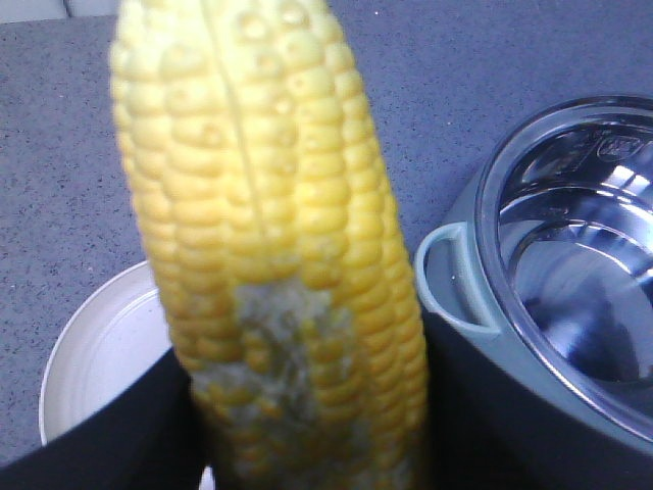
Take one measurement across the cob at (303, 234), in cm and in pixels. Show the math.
True size ≈ 4.3 cm
Endpoints: (154, 272), (396, 212)
Size in pixels = √((396 − 154)² + (272 − 212)²) = 249 px
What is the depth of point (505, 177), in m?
0.34
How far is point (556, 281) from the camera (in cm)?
41.1
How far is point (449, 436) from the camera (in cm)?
8.9
